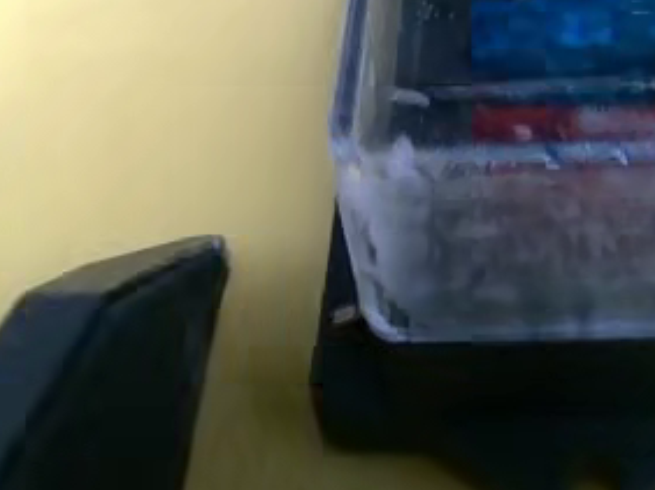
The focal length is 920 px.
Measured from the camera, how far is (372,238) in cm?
7.4

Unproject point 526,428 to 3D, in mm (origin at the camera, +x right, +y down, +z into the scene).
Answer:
(18, 17, 85)

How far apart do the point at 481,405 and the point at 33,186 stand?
0.07m

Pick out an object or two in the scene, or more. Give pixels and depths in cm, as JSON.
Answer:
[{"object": "small fuses", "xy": [572, 24], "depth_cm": 7.9}]

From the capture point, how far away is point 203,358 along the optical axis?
94mm

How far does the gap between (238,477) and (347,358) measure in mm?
15

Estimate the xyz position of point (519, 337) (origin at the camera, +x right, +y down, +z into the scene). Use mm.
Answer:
(16, 8, 79)

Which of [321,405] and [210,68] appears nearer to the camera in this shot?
[321,405]

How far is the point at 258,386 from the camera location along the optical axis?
0.321 feet

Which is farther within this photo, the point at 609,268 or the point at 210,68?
the point at 210,68

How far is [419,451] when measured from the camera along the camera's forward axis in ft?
0.28

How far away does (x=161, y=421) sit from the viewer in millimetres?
83

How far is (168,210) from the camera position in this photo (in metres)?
0.12

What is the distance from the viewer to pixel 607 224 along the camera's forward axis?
0.07 meters

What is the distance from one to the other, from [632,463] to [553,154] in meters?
0.03

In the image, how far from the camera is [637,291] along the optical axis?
7.5cm

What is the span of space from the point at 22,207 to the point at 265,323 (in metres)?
0.04
